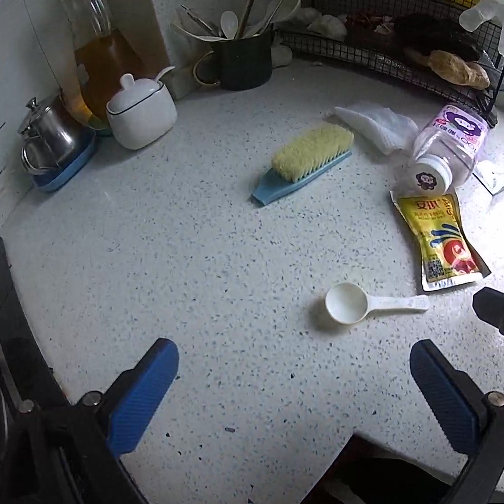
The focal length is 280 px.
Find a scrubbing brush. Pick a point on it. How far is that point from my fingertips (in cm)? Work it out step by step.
Where the fingertips would meet: at (290, 331), depth ≈ 13.1 cm
Scrubbing brush: at (309, 156), depth ≈ 23.7 cm
Forward = object depth - fingertip depth = 23.7 - 13.1 = 10.6 cm
Right of the fingertips ≈ 1.6 cm
Down from the fingertips ≈ -12.9 cm
Distance = √(forward² + right² + down²) = √(10.6² + 1.6² + (-12.9)²) = 16.8 cm
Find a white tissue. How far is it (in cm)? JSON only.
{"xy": [391, 131], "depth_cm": 26.5}
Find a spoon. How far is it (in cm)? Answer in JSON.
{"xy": [349, 303], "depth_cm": 19.4}
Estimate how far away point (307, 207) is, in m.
0.243
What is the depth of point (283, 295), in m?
0.205
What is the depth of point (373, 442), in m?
0.152
